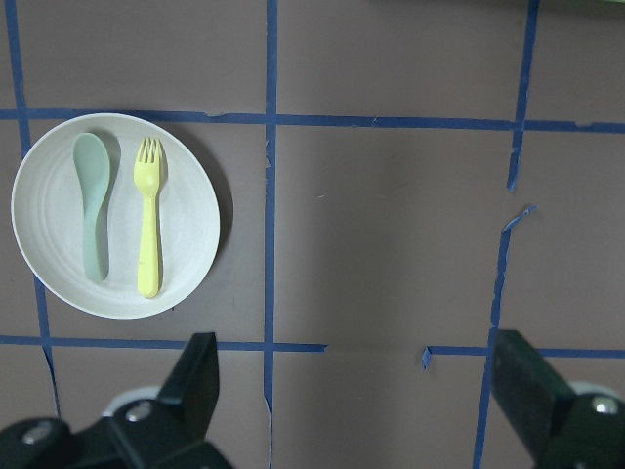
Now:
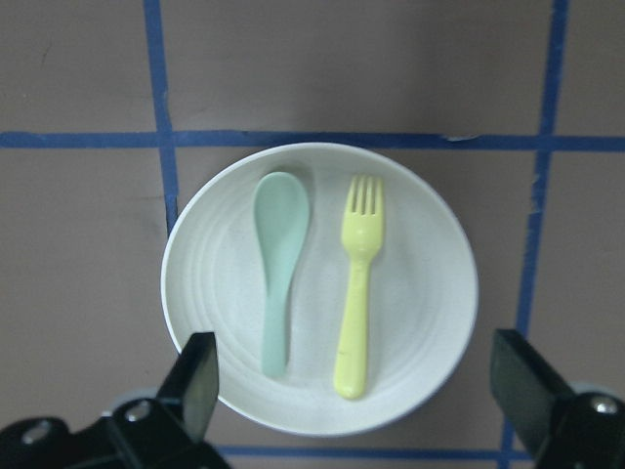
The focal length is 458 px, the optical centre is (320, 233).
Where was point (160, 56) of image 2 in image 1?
[17, 59]
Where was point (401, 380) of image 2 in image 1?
[186, 285]
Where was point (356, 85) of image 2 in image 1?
[144, 80]
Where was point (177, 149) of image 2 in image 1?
[30, 121]
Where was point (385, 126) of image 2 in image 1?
[164, 107]
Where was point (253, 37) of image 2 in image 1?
[76, 48]
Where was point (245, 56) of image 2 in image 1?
[71, 60]
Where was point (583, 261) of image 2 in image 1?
[308, 201]
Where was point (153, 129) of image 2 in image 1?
[14, 107]
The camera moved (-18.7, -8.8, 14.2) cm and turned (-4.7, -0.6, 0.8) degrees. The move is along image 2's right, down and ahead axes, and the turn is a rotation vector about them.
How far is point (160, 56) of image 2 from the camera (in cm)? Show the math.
Match in image 1: (17, 59)
Lens distortion: small
Corrected for the turn = (17, 59) rotated by (4.7, 0.6, -0.8) degrees = (11, 20)
Disparity in x = 11 − 160 = -149 px
Pixels from centre = 11 − 320 = -309 px
Depth = (focal length × move right − pixels from centre × move ahead) ÷ disparity = (458 × (-18.7) − (-309) × 14.2) ÷ (-149) = (-8564.6 − (-4387.8)) ÷ (-149) = -4176.8 ÷ (-149) = 28.0 cm
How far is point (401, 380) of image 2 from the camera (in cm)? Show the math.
Match in image 1: (186, 285)
Lens distortion: small
Corrected for the turn = (186, 285) rotated by (4.7, 0.6, -0.8) degrees = (192, 249)
Disparity in x = 192 − 401 = -209 px
Pixels from centre = 192 − 320 = -128 px
Depth = (focal length × move right − pixels from centre × move ahead) ÷ disparity = (458 × (-18.7) − (-128) × 14.2) ÷ (-209) = (-8564.6 − (-1817.6)) ÷ (-209) = -6747 ÷ (-209) = 32.3 cm
